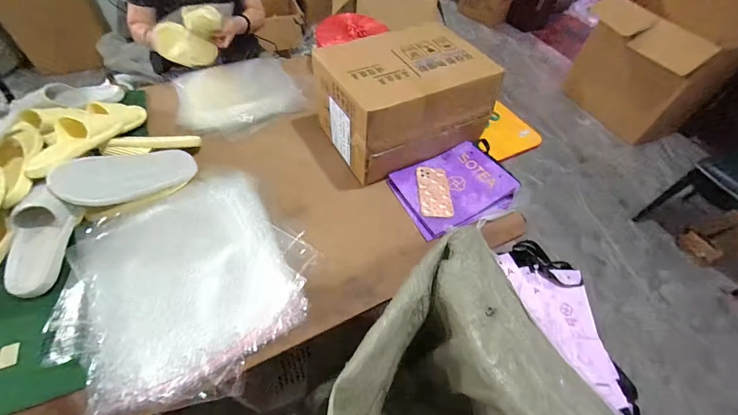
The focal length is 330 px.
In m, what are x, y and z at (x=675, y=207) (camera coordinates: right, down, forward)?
(1.354, -0.001, 1.477)

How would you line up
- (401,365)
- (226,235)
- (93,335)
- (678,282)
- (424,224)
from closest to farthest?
(93,335), (226,235), (424,224), (401,365), (678,282)

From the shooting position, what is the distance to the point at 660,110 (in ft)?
5.533

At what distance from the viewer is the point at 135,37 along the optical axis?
1148 millimetres

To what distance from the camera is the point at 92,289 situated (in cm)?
62.2

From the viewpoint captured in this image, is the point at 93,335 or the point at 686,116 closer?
the point at 93,335

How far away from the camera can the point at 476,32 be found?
7.758 ft

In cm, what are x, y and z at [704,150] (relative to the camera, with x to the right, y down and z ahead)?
(165.7, -28.2, 165.1)

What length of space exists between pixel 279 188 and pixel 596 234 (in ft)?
4.429

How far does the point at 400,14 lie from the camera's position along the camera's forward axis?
1826mm

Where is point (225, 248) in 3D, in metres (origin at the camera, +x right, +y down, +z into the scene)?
(-0.304, 0.087, 0.707)

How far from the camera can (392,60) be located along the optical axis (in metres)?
0.792

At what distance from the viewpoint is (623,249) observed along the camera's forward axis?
56.35 inches

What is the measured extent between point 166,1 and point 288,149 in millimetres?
721

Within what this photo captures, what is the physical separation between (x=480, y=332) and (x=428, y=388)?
0.468 metres

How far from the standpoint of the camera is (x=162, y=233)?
70.7cm

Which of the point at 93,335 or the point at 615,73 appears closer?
the point at 93,335

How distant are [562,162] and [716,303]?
85.3 cm

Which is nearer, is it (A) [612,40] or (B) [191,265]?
(B) [191,265]

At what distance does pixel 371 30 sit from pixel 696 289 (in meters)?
1.543

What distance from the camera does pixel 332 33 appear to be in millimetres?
1076

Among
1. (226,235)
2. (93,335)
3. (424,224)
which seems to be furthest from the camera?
(424,224)

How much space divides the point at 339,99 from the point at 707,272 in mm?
1634
